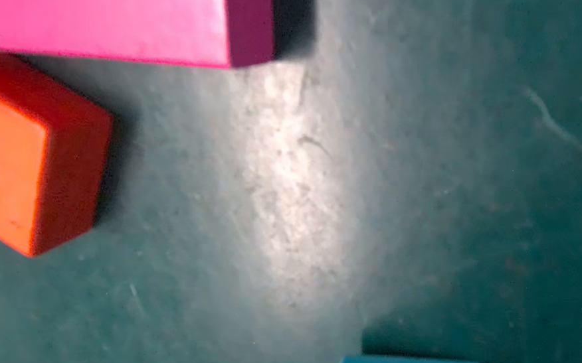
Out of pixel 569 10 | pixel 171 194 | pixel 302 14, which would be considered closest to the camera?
pixel 569 10

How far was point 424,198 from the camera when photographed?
82mm

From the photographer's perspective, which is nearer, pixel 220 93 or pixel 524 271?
pixel 524 271

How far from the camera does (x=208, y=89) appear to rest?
0.097 meters

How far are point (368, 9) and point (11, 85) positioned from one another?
0.073m

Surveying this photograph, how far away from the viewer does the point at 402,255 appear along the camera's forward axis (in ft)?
0.283

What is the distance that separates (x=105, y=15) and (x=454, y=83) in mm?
60

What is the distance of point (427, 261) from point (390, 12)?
0.044 meters

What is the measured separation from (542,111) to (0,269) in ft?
0.453

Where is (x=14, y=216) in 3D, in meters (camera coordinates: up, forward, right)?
(-0.007, 0.106, -0.053)

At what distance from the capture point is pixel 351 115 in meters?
0.085

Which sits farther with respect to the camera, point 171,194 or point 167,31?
point 171,194

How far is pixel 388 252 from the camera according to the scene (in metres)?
0.088

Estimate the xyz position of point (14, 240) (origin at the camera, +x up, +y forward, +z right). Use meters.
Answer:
(-0.012, 0.107, -0.054)

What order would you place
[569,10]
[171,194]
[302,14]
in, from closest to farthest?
[569,10]
[302,14]
[171,194]

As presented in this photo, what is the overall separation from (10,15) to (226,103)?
3.8 centimetres

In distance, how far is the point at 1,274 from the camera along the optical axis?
0.138m

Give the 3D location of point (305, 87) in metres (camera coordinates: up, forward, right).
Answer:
(0.017, 0.088, 0.004)

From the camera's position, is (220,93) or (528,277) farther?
(220,93)

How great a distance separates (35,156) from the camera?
10.0cm

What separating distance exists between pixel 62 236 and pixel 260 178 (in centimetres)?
4.7

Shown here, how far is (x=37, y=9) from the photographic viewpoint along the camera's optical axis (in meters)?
0.091

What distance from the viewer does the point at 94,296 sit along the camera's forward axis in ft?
0.412
